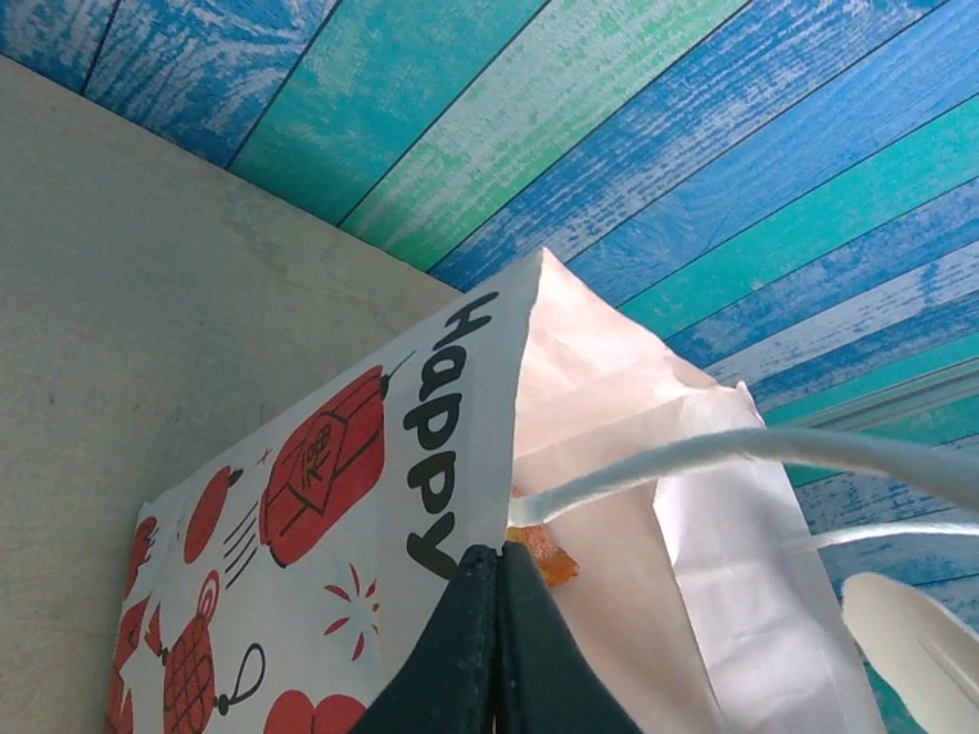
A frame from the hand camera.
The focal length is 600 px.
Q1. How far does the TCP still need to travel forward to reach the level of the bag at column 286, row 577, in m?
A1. around 0.038 m

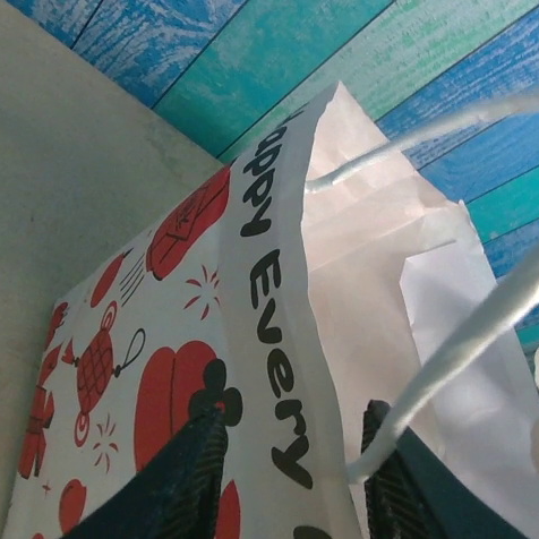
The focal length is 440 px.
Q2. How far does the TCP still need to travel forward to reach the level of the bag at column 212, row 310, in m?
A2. around 0.059 m

